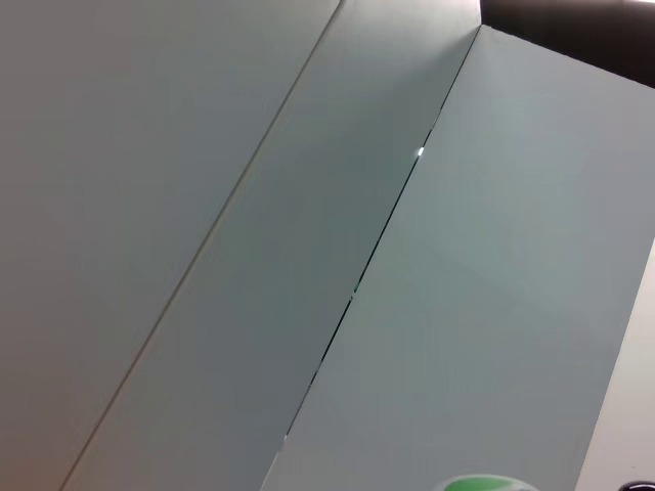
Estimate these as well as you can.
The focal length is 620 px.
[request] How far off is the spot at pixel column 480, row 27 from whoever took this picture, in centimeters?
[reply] 113.7 centimeters
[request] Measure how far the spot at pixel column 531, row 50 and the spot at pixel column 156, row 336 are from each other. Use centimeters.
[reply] 85.3 centimeters
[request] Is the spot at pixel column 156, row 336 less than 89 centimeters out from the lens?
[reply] yes
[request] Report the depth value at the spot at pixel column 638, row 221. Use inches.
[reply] 37.6 inches
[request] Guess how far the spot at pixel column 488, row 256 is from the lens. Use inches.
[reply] 38.1 inches
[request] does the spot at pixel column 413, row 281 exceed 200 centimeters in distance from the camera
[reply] no
